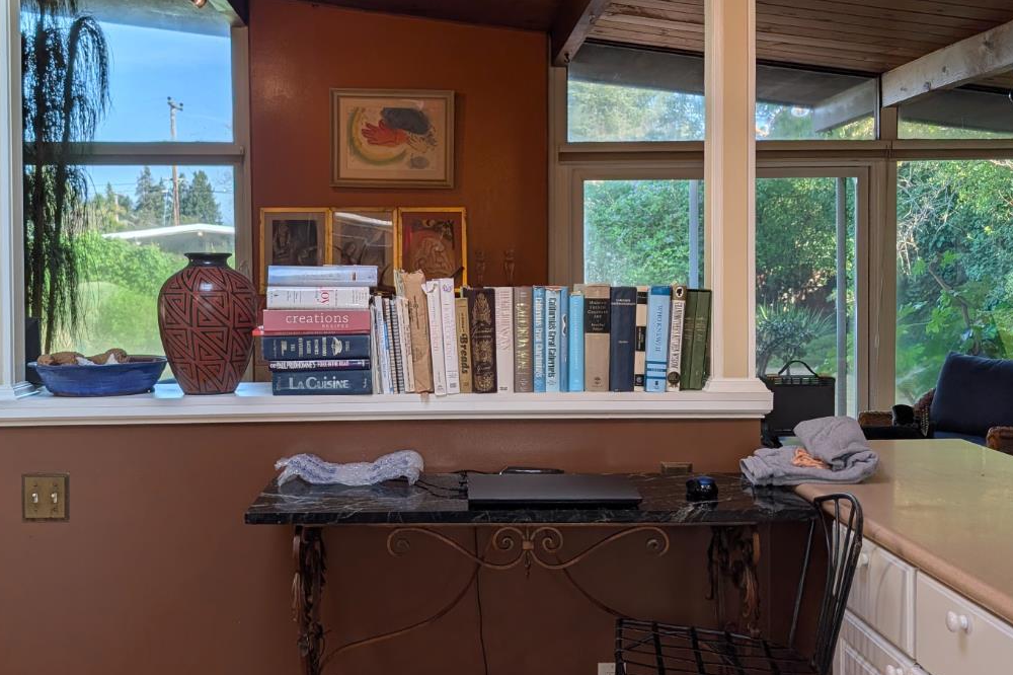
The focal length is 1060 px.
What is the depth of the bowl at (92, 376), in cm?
263.0
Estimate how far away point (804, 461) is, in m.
2.42
